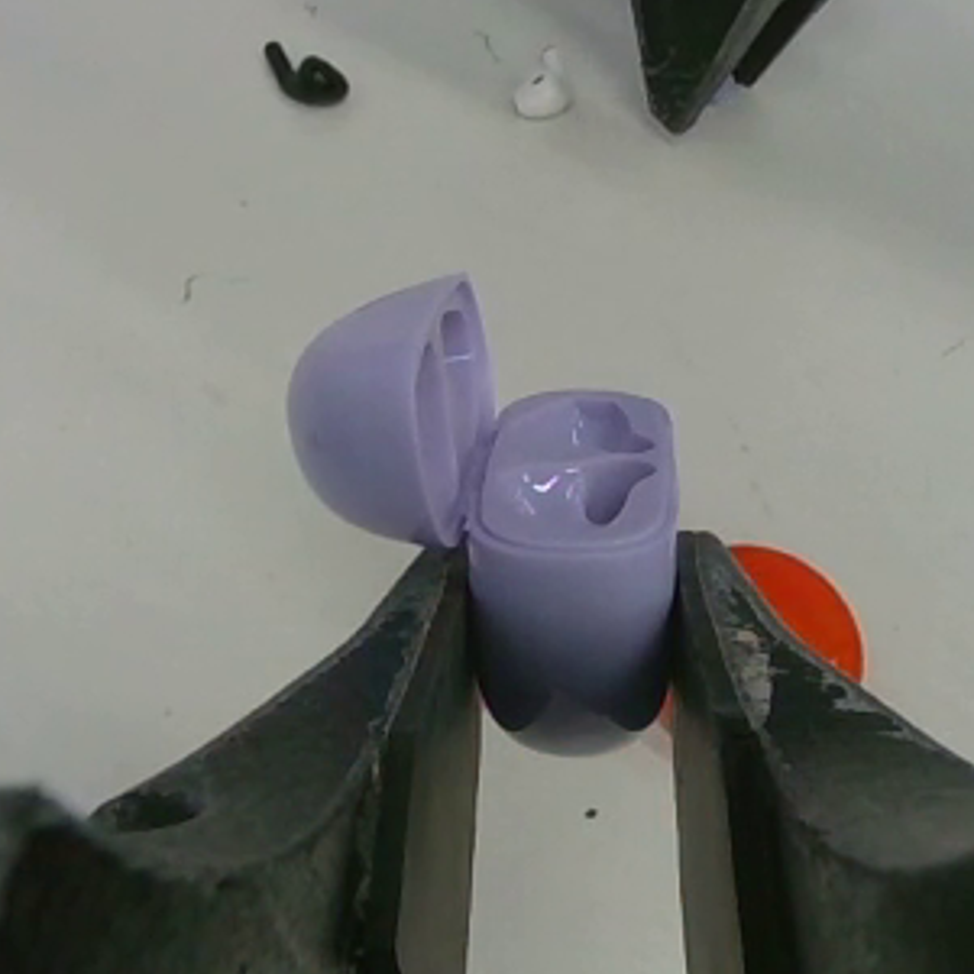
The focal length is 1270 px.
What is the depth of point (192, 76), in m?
0.39
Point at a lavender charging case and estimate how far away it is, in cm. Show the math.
Position in the image: (558, 487)
Edge pixels: (372, 301), (665, 672)
Apparent span = √((665 - 372)² + (672 - 301)²) = 473 px
True span ≈ 4.6 cm
Distance = focal length × true span / apparent span = 1270 × 4.6 / 473 = 12.4 cm
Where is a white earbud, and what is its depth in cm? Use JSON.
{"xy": [545, 98], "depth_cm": 39.0}
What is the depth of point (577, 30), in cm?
42.1
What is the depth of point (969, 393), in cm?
34.6
